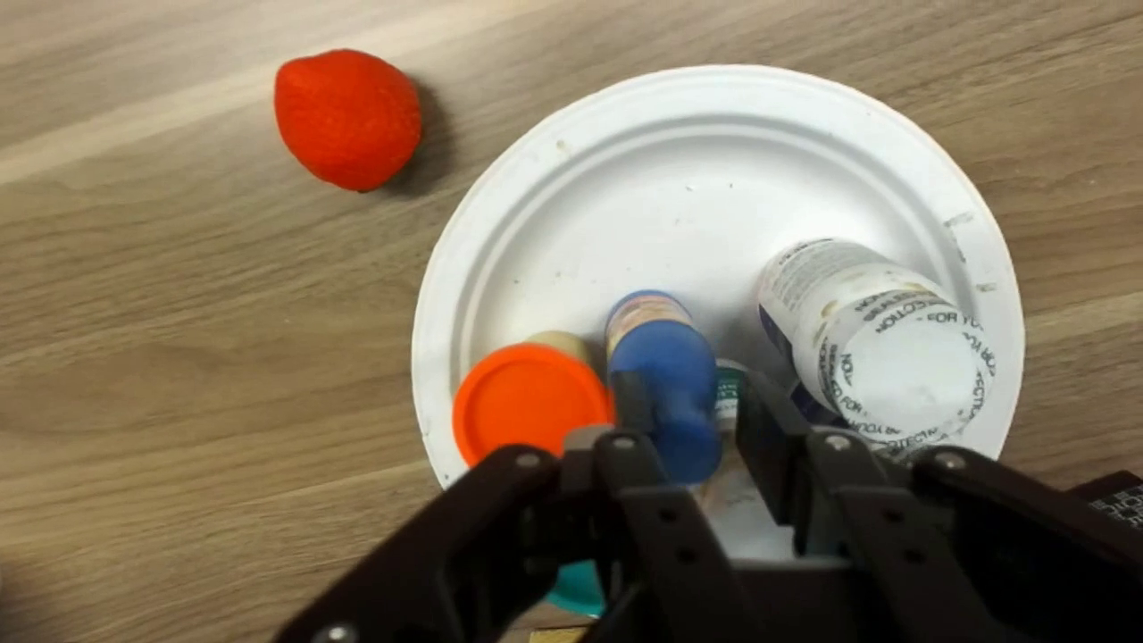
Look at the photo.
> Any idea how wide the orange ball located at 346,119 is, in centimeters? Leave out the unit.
4.4
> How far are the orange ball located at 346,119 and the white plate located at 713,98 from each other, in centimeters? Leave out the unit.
11.5
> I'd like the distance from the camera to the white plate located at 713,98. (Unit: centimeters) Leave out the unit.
21.0
